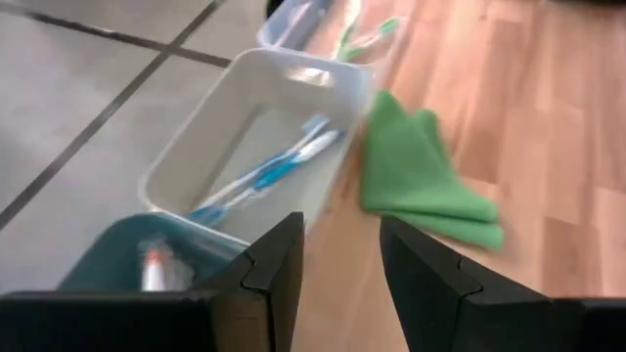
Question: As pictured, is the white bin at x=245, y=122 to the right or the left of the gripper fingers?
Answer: Left.

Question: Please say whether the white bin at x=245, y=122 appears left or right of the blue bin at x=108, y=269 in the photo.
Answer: Right.

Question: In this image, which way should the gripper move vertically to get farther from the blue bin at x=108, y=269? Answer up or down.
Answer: Up.

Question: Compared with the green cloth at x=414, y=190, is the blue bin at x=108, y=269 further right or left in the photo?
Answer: Left.

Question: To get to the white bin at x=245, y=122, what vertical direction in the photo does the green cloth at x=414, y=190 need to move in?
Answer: Up.

